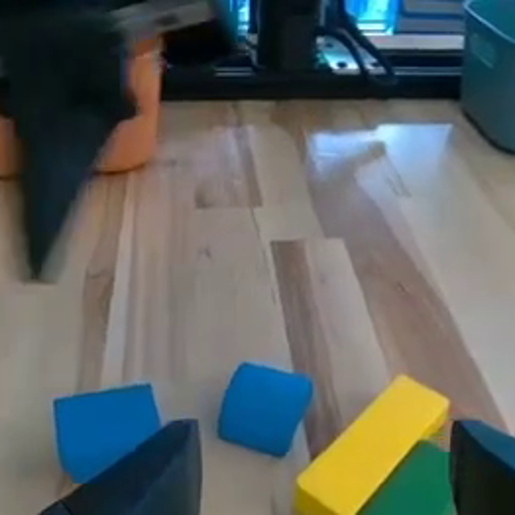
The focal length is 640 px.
Q1. Before the grasp: does the blue cube at pixel (268, 396) fit within a 10 millimeters grip aperture? Answer in JSON.
A1. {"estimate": false}

Q2. Camera-to-yellow bar at pixel (403, 415) range? Measure in mm. Answer in JSON.
A2. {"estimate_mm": 257}

Q3. How far do you reckon the blue cube at pixel (268, 396) is from the yellow bar at pixel (403, 415)? Measure in mm. Answer in JSON.
A3. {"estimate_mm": 55}

Q4. I'd like the distance from the camera to the blue cube at pixel (268, 396). Measure in mm. Answer in JSON.
A4. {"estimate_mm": 261}

